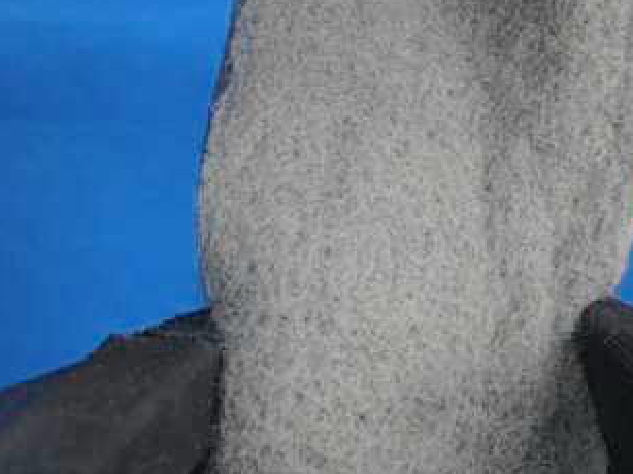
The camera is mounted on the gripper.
The point at (60, 130) sits 319 millimeters from the camera.
From the point at (335, 102) to the point at (23, 128) it is 198 millimeters.
distance from the point at (283, 147) to the point at (89, 207) is roughly 187 millimeters
Looking through the camera, the point at (149, 40) is about 325 millimeters away.
Going straight from the point at (60, 130) to the point at (149, 40) covers 31 millimeters.
The point at (335, 400) sits 124 millimeters from the camera.
When the point at (23, 128) and the point at (335, 102) are compared by camera distance, the farther is the point at (23, 128).
